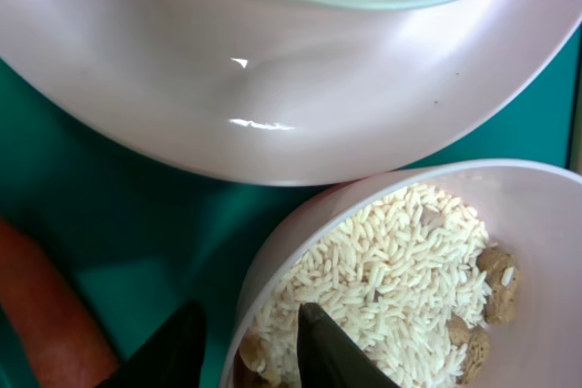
Name the object, the plate at (267,89) or the bowl at (541,205), that is farther from the gripper's fingertips.
bowl
Considering only up and down in the image, which one takes the gripper toward the carrot?
down
Measured against the bowl at (541,205), does the carrot sit left or right in the frame?
left
For the plate at (267,89) to end up at the rice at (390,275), does it shift right or left?
right
To get the rice onto the bowl at (541,205), is the required image direction down or up?
up
